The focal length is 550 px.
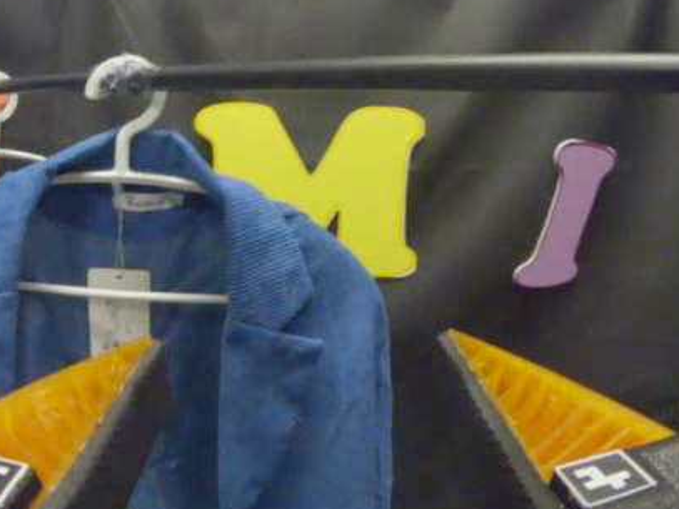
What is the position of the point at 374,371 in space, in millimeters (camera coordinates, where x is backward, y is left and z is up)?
(-389, -26, -99)

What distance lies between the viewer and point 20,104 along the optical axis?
714 millimetres

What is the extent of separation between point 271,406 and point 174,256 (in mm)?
140

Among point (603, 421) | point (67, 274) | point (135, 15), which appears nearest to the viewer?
point (603, 421)

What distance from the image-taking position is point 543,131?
81.3 centimetres

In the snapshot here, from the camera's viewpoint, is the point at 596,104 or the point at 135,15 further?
the point at 596,104

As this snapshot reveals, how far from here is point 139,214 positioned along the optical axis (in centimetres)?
35.8

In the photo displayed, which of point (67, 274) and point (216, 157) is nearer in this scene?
point (67, 274)

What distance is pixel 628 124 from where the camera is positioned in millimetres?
823

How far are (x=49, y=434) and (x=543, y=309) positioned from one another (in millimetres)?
910

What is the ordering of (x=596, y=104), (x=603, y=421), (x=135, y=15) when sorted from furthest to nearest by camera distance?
1. (x=596, y=104)
2. (x=135, y=15)
3. (x=603, y=421)

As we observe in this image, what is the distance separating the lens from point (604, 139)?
2.709ft

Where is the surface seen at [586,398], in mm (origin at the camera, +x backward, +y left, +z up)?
(-112, -56, -41)

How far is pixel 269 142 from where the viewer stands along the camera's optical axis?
0.755 m

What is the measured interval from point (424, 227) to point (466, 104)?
22.8cm

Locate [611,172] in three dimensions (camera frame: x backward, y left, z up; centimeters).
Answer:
(-84.1, -47.6, 13.6)

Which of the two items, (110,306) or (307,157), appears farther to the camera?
(307,157)

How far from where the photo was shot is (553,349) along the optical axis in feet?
3.036

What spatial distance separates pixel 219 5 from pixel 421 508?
3.845 ft

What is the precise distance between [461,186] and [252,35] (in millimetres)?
419

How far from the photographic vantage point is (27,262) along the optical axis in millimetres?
328

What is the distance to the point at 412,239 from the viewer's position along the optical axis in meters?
0.828

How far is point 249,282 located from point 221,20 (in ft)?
1.889
